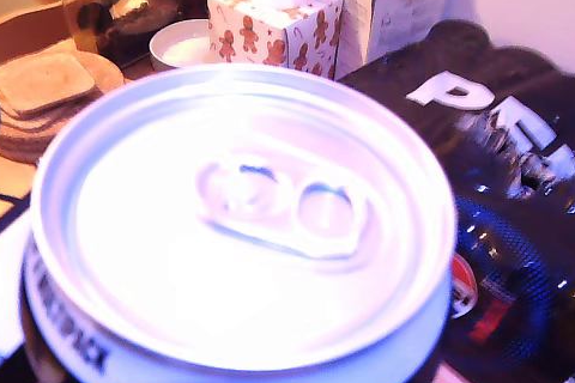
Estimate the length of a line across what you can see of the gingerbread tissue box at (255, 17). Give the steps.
Actual size ≈ 14.6 cm
Opposite edges: (209, 11), (340, 30)
Size in pixels = √((340 − 209)² + (30 − 11)²) = 132 px
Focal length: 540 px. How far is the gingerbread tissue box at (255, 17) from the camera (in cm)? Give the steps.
Depth = focal length × actual size ÷ size in pixels = 540 × 14.6 ÷ 132 = 59.7 cm
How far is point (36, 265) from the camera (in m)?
0.08
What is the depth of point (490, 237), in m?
0.36
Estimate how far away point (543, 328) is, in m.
0.34
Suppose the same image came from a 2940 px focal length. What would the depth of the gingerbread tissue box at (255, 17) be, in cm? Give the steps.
Depth = focal length × actual size ÷ size in pixels = 2940 × 14.6 ÷ 132 = 325.2 cm
